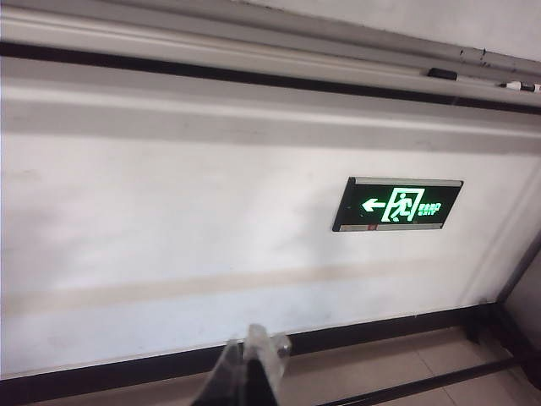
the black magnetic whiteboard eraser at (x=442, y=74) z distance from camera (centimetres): 46
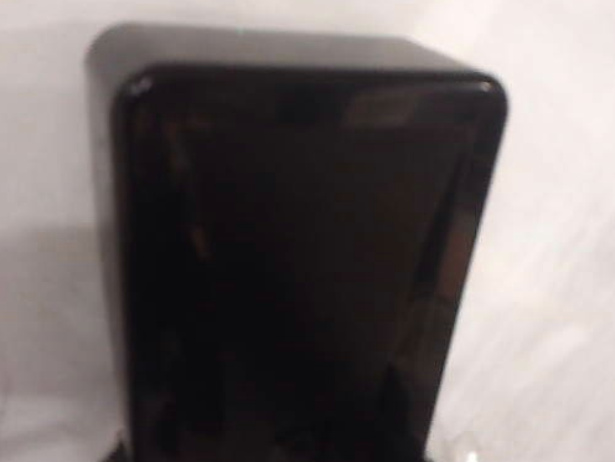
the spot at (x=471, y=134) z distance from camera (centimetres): 8
